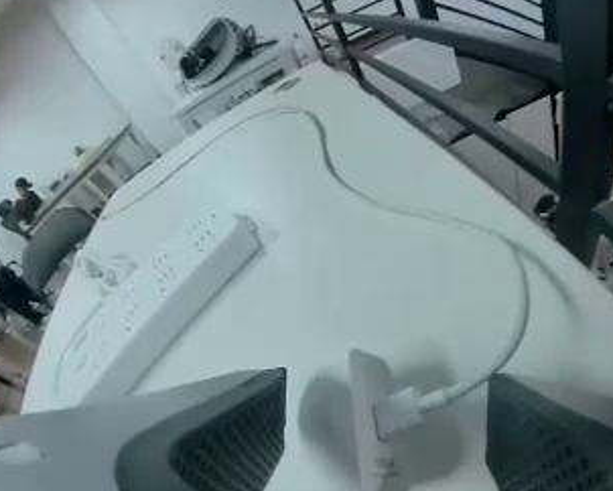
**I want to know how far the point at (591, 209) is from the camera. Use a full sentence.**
The camera sees the point at (591, 209) at a depth of 259mm.

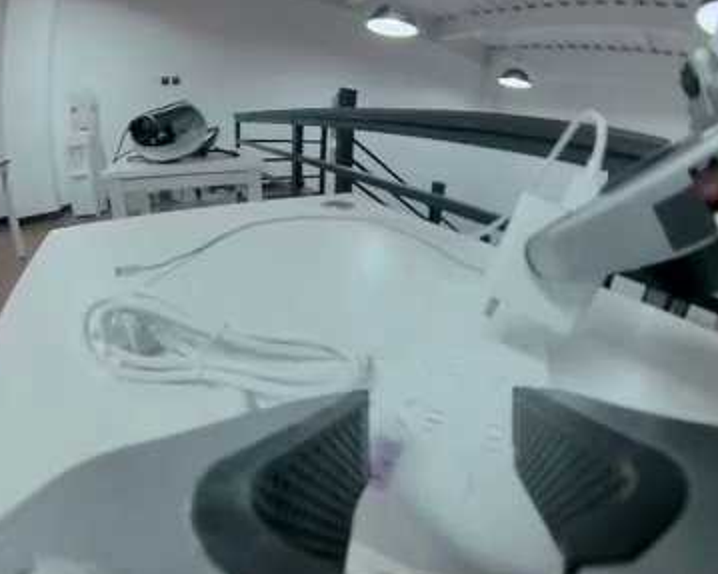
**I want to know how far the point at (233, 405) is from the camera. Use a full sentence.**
The camera sees the point at (233, 405) at a depth of 174mm.

